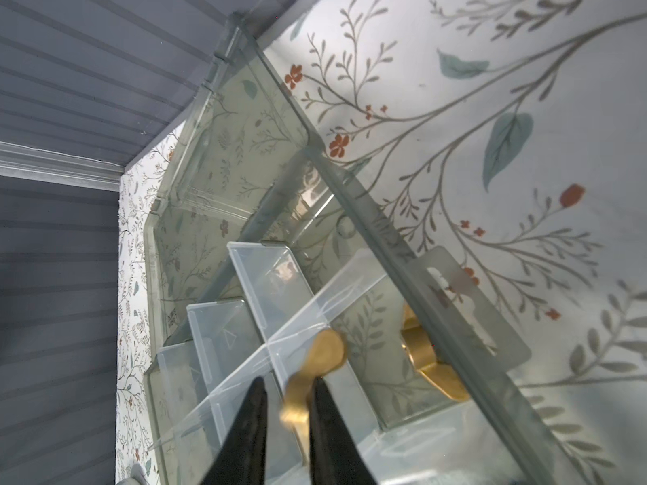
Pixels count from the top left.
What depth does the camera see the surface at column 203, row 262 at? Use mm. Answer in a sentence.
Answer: The range from the camera to the surface at column 203, row 262 is 296 mm.
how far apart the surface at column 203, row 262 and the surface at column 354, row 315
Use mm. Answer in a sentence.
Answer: Between the surface at column 203, row 262 and the surface at column 354, row 315, the distance is 199 mm.
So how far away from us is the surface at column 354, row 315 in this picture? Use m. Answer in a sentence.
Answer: The camera is separated from the surface at column 354, row 315 by 0.18 m.
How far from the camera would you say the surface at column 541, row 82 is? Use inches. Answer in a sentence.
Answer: From where the picture was taken, the surface at column 541, row 82 is about 5 in away.
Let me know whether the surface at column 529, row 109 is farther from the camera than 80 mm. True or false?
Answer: True
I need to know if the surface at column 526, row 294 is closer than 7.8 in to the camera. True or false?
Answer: True
